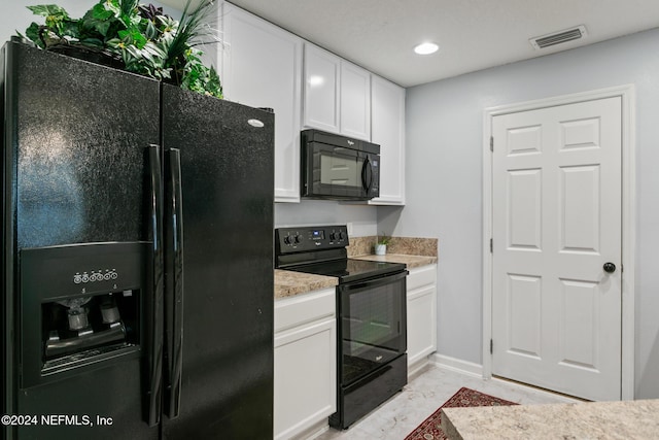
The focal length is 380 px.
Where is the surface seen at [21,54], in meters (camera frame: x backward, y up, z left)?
(-0.91, 0.39, 0.73)

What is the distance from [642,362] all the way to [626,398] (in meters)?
0.25

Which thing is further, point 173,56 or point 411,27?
point 411,27

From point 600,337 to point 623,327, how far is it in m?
0.15

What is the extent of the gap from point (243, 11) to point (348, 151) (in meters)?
1.10

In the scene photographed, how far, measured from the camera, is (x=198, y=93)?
1287 millimetres

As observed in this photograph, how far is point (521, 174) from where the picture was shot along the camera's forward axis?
2865 millimetres

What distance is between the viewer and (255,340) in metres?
1.48

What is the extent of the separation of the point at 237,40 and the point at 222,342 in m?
1.60

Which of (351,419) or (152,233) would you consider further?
(351,419)

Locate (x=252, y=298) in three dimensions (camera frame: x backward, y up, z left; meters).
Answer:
(-1.46, -0.30, 0.29)

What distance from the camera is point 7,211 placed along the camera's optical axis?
2.97ft

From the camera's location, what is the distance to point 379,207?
3.65 metres

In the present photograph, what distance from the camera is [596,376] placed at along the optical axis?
256 centimetres

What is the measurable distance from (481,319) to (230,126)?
8.37 ft

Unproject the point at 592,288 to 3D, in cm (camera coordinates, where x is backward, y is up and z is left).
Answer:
(-258, -46, -177)

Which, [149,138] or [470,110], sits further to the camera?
[470,110]

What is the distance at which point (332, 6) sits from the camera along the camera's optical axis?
2137 mm

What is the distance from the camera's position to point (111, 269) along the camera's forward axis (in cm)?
104

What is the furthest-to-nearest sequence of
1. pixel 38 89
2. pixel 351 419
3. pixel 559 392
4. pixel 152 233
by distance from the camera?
pixel 559 392 > pixel 351 419 > pixel 152 233 > pixel 38 89

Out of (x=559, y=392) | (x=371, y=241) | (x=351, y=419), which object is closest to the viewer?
(x=351, y=419)

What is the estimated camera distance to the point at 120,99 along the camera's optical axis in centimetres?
108

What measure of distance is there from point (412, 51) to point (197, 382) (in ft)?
8.08
